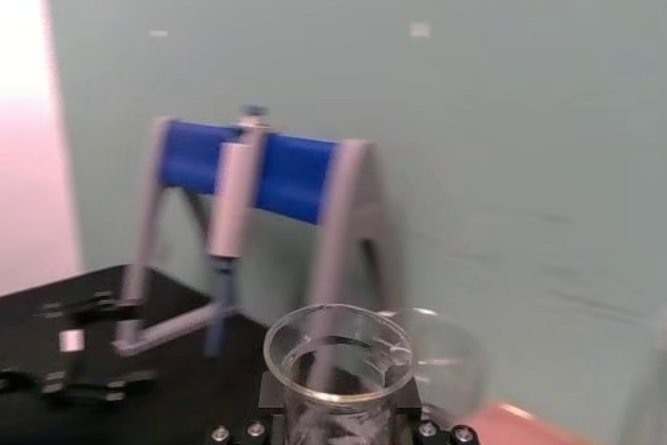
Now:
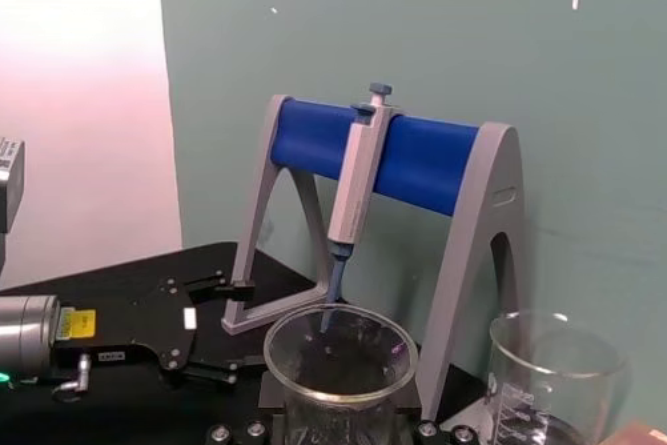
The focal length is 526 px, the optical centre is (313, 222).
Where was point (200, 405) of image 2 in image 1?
[92, 429]
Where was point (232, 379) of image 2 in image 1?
[114, 396]
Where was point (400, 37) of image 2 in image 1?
[277, 62]
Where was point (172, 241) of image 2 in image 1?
[66, 269]
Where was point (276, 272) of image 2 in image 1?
[172, 290]
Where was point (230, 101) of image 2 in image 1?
[122, 124]
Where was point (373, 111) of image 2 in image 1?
[249, 131]
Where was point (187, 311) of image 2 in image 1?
[67, 333]
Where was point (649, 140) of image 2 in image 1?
[486, 151]
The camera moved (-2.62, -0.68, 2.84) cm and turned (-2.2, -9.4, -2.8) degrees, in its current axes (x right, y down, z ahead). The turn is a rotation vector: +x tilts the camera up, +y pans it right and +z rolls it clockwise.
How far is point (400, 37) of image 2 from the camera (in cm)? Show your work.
Same point in image 1: (277, 62)
Lens distortion: small
Corrected for the turn = (277, 62) rotated by (2.2, 9.4, 2.8) degrees = (372, 40)
Parallax in x = 372 − 400 = -28 px
Pixels from centre = 372 − 313 = 59 px
Depth = (focal length × move right − pixels from centre × move ahead) / parallax = (526 × (-2.62) − 59 × 2.84) / (-28) = (-1378.12 − 167.56) / (-28) = -1545.68 / (-28) = 55.2 cm
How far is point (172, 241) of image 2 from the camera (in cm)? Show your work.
Same point in image 1: (66, 269)
Lens distortion: small
Corrected for the turn = (66, 269) rotated by (2.2, 9.4, 2.8) degrees = (164, 237)
Parallax in x = 164 − 172 = -8 px, too small to triangulate
Depth ≈ 114.8 cm
